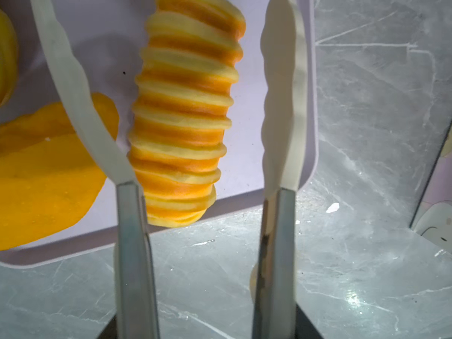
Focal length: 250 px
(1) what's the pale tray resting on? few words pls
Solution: a grey marbled surface
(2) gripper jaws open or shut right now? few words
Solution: open
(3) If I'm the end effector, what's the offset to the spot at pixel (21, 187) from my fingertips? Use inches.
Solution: Roughly 3.9 in to the left, 0.7 in up and 2.2 in forward.
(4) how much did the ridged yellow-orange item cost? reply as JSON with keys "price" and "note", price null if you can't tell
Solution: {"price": null, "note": "can't tell the price from the photo"}
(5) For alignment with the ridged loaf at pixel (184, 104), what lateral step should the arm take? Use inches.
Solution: That's 0.5 in to the left.
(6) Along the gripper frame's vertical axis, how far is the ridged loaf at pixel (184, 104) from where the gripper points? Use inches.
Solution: Just 2.0 in up.
